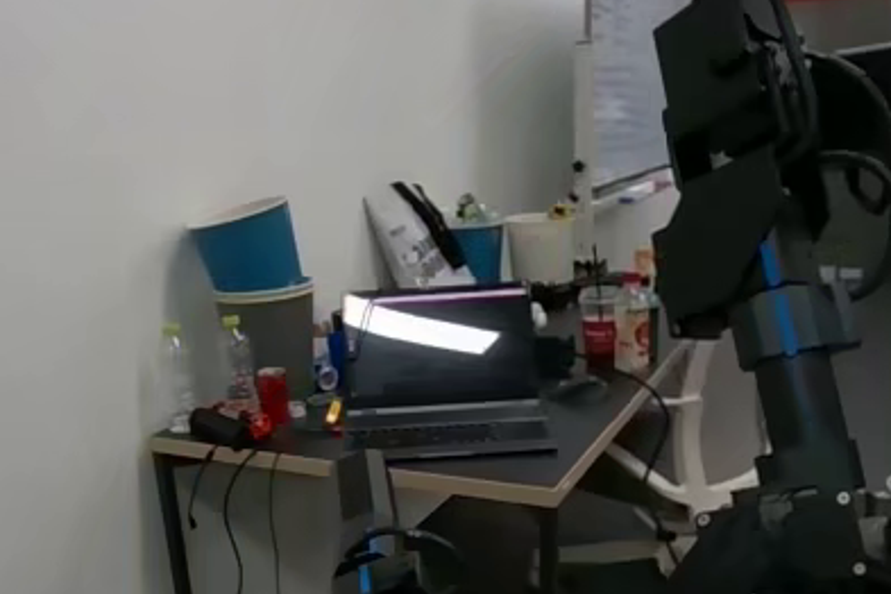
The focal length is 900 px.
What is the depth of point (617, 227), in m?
3.37
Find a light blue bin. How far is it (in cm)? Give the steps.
Position in the image: (261, 243)
Edges: (202, 258), (293, 239)
Size in pixels = sqrt((293 - 202)^2 + (258 - 239)^2) = 93 px
Actual size: about 17.7 cm
Distance from the camera = focal length * actual size / size in pixels = 900 * 17.7 / 93 = 171.3 cm
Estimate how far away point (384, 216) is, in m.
2.32
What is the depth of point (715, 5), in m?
0.37
